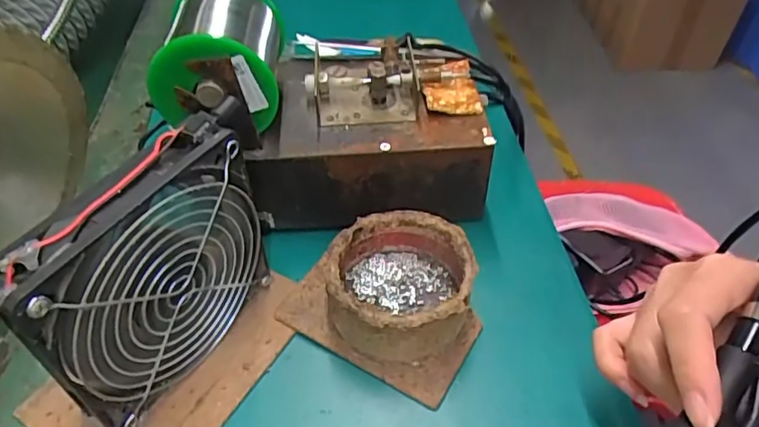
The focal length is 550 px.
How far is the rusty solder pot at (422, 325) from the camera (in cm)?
31.8
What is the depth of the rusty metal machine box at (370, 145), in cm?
38.1
